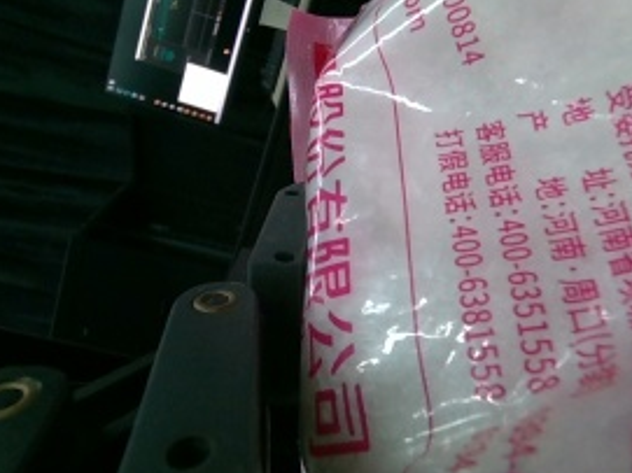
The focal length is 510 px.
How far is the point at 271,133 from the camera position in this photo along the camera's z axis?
110.7cm

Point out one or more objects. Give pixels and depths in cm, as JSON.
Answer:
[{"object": "bag", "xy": [595, 224], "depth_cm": 7.2}]

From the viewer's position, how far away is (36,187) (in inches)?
73.37

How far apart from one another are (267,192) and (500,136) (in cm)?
108.1

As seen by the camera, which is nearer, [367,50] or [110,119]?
[367,50]

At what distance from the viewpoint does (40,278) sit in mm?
1954

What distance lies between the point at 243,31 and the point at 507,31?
150.7 centimetres

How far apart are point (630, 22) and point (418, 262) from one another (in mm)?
51

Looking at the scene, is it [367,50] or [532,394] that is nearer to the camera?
[532,394]

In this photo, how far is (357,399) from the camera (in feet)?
0.237

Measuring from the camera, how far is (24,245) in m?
1.920

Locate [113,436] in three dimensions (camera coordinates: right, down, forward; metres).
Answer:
(-0.025, 0.025, 0.067)

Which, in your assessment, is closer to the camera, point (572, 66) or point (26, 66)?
point (572, 66)

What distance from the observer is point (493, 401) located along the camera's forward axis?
0.217 feet

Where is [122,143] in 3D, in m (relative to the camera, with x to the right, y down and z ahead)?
(-0.667, -0.327, 1.822)

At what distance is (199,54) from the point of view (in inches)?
58.07

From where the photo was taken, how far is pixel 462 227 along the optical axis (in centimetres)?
7.8
